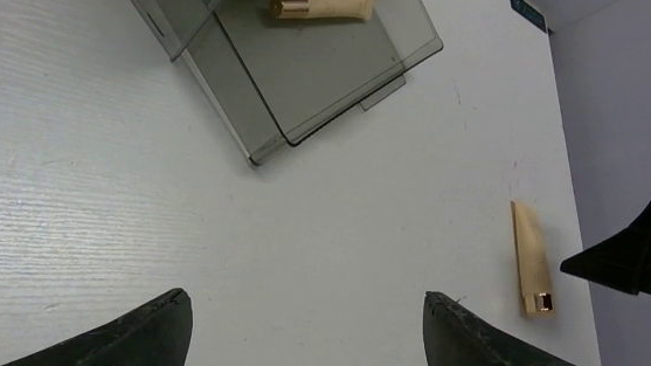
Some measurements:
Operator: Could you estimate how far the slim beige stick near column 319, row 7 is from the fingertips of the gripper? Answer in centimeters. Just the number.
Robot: 32.9
